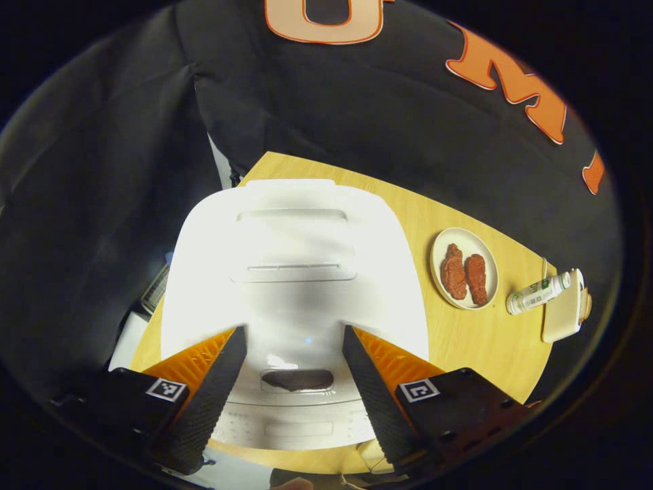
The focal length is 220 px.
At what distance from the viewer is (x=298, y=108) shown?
0.488 metres

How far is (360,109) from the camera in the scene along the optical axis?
0.420m

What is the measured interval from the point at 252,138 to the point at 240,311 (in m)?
0.740

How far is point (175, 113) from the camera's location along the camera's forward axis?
0.443 meters

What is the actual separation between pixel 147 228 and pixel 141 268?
0.589ft

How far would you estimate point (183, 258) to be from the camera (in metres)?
0.166

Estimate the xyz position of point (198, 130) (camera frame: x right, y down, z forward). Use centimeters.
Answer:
(-44.5, -48.6, 58.7)

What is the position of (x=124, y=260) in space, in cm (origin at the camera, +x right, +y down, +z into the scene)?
(-64.8, 5.5, 47.8)

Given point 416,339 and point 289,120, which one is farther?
point 289,120

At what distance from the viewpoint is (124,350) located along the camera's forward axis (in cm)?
50.2

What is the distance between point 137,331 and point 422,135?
1210mm

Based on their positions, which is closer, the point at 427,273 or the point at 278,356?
the point at 278,356

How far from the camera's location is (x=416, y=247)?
44.0cm

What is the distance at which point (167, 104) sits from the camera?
1.279 ft

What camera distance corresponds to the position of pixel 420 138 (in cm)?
42.2

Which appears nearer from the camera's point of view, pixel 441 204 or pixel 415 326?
pixel 415 326

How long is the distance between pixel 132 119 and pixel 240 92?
0.346 m
